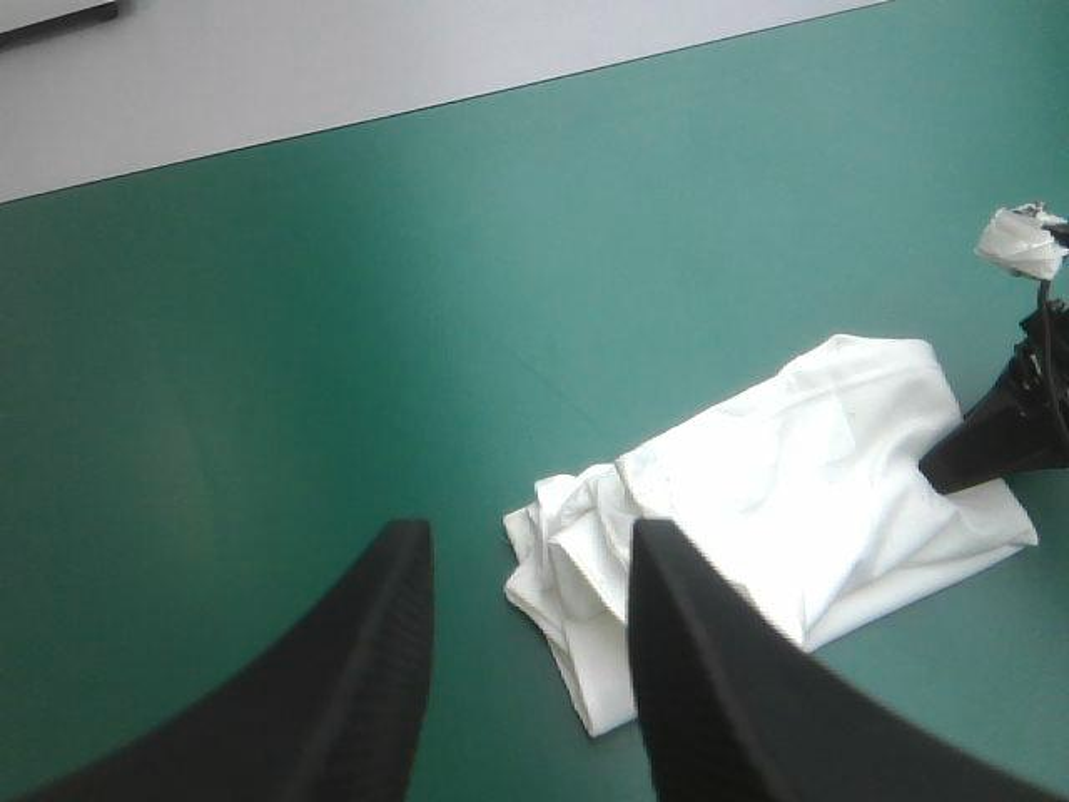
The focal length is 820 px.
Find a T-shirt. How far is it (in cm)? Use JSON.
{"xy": [787, 487], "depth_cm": 47.3}
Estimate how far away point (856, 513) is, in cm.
46.2
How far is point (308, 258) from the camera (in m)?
0.57
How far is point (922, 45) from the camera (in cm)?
63.6
